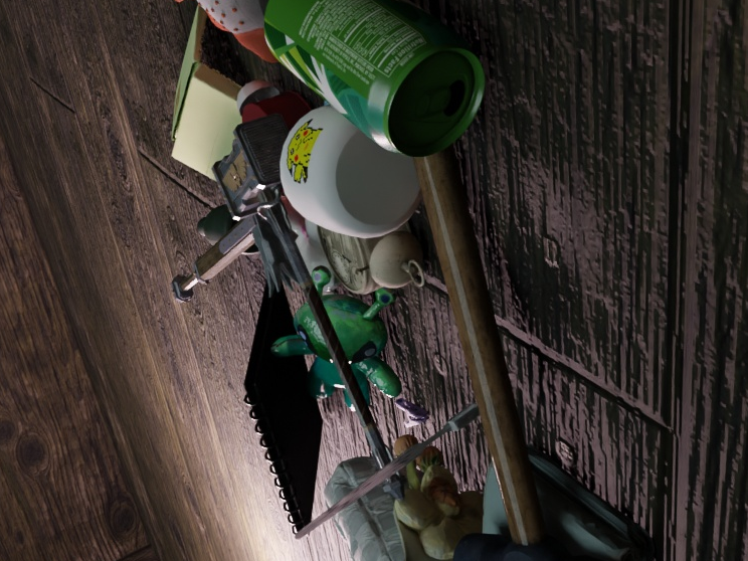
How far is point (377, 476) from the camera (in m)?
0.690
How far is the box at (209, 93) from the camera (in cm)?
96.2
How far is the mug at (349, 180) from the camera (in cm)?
66.1
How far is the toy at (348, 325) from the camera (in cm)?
85.9
